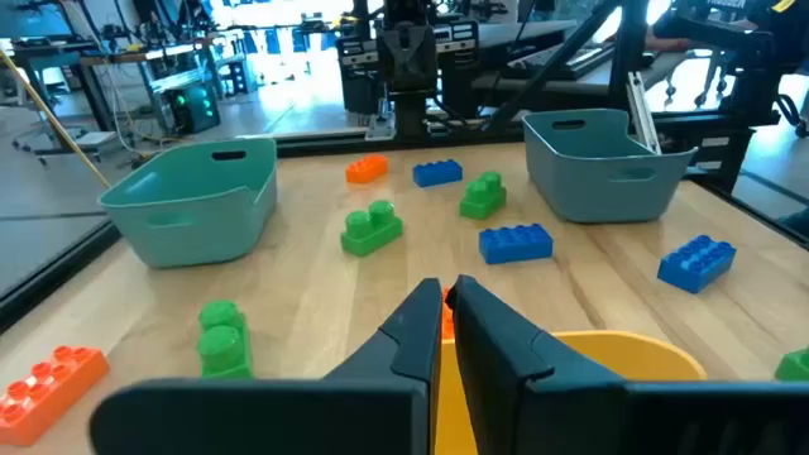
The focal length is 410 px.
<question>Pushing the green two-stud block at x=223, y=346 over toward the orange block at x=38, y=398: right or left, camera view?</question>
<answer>left</answer>
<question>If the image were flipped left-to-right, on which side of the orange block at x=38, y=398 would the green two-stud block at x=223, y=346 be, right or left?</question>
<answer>left</answer>
